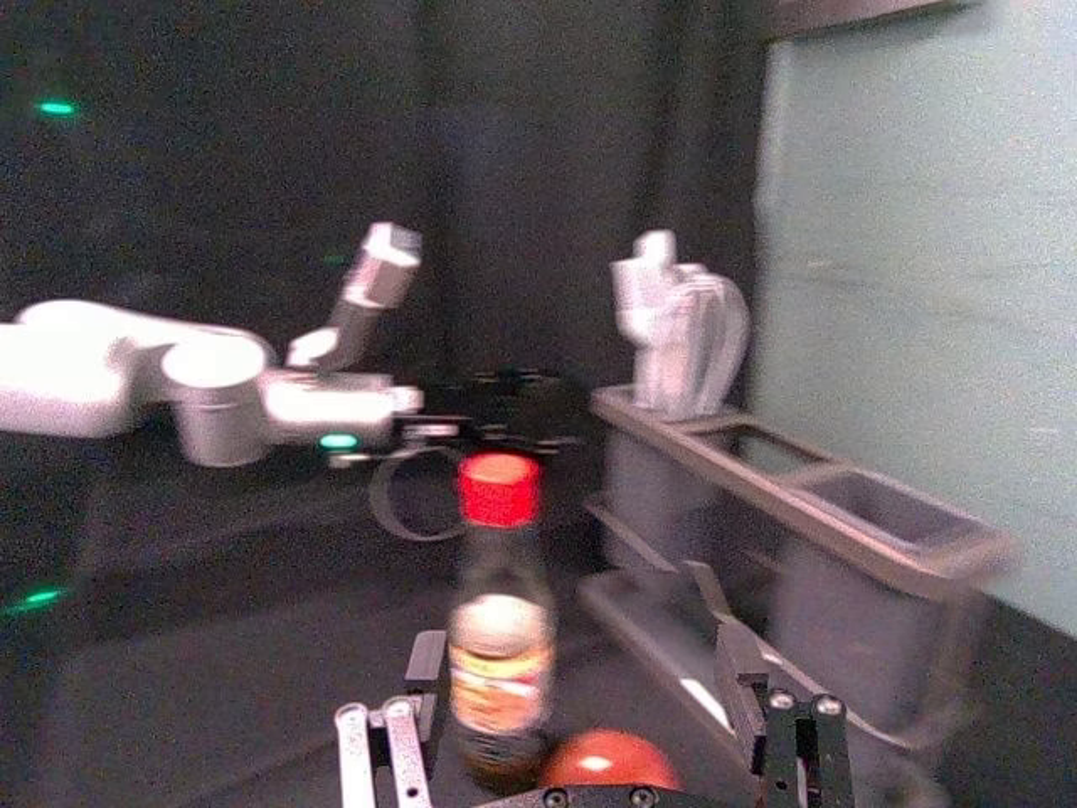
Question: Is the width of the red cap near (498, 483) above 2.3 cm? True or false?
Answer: true

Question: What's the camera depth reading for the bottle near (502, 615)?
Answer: about 29.2 cm

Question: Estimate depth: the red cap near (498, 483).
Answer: about 28.1 cm

